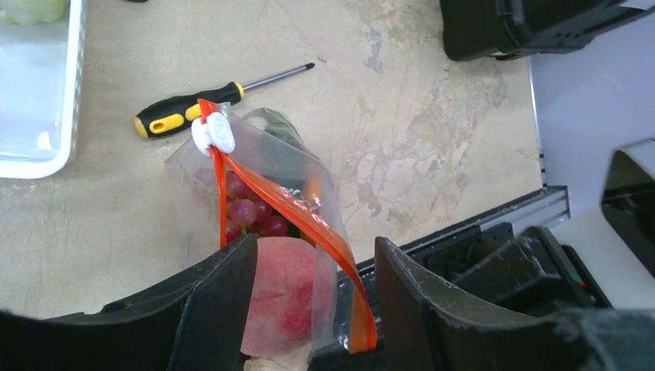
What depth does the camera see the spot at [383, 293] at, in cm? 12.2 centimetres.
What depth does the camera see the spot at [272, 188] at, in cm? 13.2 centimetres.
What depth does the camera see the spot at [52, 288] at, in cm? 27.6 centimetres.
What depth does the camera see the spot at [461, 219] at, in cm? 51.9 centimetres.
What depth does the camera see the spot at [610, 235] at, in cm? 13.5 centimetres.
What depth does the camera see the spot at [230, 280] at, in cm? 10.8 centimetres.
